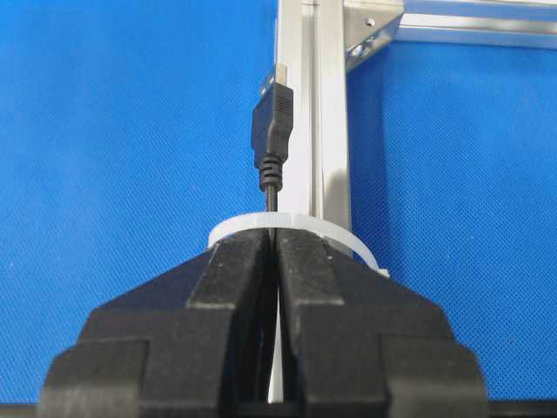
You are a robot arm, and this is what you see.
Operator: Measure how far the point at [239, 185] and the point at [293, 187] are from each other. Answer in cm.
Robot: 3.5cm
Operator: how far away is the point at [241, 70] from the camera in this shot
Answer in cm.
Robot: 27.1cm
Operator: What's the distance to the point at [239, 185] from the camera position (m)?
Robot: 0.242m
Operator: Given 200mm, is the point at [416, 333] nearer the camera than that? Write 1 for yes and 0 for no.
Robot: 1
